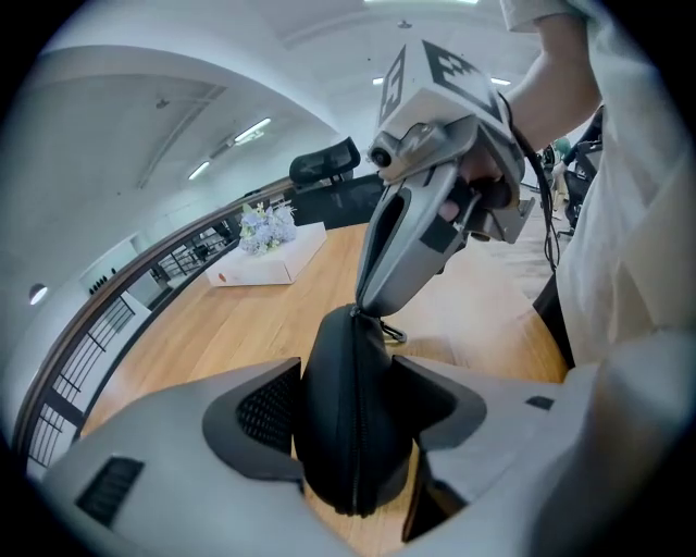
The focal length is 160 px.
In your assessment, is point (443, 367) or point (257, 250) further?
point (257, 250)

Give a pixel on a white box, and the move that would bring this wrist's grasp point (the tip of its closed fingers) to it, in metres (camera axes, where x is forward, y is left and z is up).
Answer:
(268, 261), offset (0.212, 0.172, 0.089)

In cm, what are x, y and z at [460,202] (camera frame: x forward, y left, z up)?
(7.9, -6.5, 4.4)

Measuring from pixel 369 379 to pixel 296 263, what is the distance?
0.310 meters

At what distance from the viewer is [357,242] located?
1.481 ft

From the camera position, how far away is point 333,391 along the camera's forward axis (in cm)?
7.7

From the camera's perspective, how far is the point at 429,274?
0.294ft

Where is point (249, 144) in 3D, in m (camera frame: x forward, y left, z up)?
(3.429, 2.720, 3.761)

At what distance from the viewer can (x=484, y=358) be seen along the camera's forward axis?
0.447 feet

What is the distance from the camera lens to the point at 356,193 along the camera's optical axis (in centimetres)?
70.8

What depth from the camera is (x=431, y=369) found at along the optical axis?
8.2 cm

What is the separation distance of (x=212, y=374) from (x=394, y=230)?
0.305 meters

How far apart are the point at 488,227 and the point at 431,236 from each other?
0.065 metres

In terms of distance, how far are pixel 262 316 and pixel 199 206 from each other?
21.640 ft

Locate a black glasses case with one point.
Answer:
[353, 435]

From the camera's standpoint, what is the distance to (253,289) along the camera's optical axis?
36.4 cm

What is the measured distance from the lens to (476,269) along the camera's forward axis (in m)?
0.248

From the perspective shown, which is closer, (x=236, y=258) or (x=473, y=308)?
(x=473, y=308)

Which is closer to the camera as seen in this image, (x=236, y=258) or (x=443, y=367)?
(x=443, y=367)
